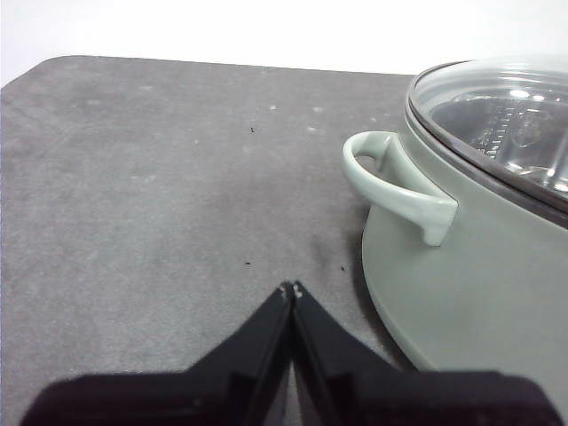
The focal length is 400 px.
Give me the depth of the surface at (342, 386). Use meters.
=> 0.062 meters
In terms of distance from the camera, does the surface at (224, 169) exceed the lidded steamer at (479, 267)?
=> Yes
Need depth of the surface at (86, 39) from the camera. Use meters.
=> 0.702 meters
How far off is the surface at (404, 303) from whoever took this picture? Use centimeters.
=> 21.6 centimeters
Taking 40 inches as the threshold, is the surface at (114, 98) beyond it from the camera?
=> No
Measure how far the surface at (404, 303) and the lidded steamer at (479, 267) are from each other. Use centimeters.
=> 5.6 centimeters
